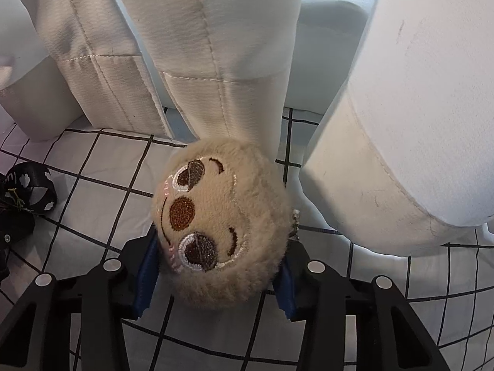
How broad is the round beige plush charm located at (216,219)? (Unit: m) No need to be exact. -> 0.06 m
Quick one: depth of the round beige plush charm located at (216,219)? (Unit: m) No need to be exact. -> 0.09 m
